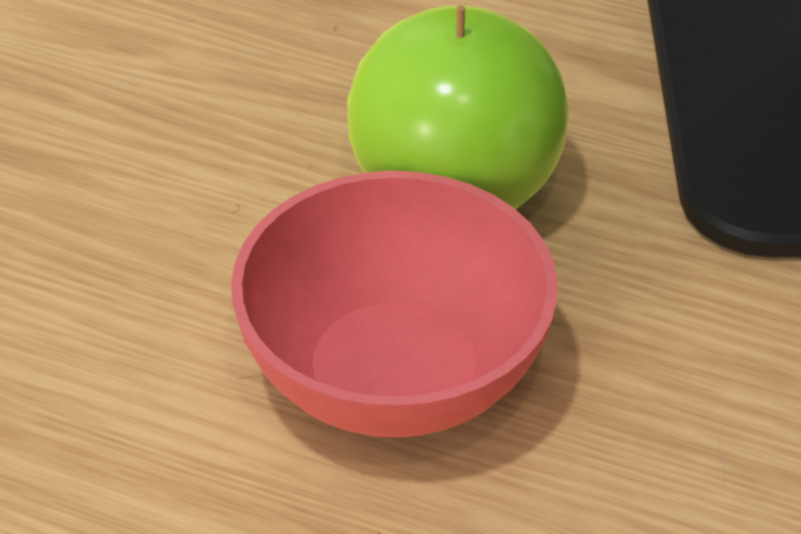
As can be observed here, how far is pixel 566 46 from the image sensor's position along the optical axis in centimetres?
69.0

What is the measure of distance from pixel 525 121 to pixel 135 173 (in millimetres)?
132

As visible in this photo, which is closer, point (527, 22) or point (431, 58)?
point (431, 58)

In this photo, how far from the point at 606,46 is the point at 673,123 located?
0.173 ft

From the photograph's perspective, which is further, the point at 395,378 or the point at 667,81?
the point at 667,81

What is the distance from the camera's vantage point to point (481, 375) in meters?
0.58

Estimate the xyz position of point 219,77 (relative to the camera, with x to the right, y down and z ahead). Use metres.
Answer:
(-0.060, -0.063, 0.678)

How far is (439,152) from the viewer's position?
58.8 centimetres

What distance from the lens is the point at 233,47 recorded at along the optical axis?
68.9 centimetres

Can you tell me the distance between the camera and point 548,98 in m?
0.60

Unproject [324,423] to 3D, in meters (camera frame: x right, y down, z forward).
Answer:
(-0.021, 0.044, 0.572)

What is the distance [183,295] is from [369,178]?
0.222ft

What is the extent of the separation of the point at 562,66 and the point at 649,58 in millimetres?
30

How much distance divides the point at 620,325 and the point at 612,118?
0.09m

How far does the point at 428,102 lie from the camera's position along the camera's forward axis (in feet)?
1.92

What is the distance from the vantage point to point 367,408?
1.740 ft

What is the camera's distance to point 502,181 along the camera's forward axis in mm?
595

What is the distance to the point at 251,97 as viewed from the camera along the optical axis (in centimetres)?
67.1

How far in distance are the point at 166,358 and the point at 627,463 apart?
0.446 ft

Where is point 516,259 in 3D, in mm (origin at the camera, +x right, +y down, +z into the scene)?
(33, -2, 581)

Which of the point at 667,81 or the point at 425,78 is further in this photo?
the point at 667,81
